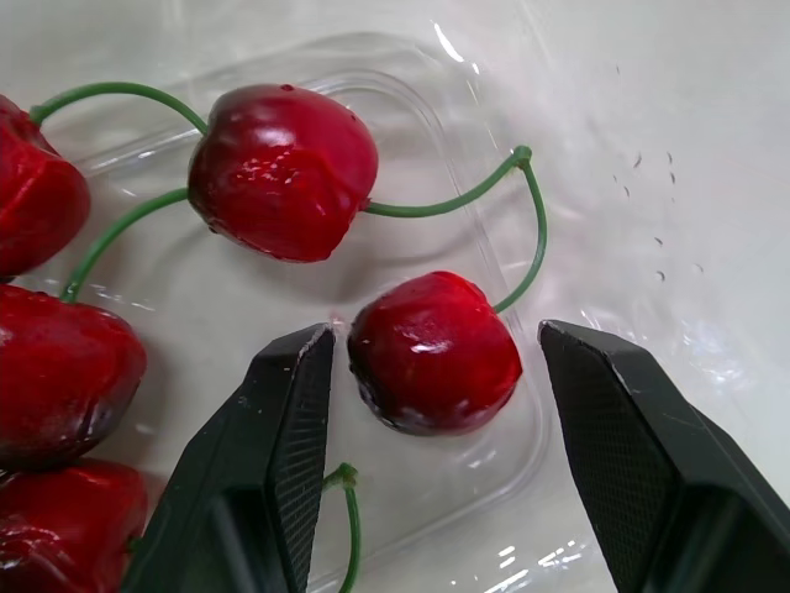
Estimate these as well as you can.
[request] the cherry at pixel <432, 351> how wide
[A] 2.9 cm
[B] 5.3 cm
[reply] A
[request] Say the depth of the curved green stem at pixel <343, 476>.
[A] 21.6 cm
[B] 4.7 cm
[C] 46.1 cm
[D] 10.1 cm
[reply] D
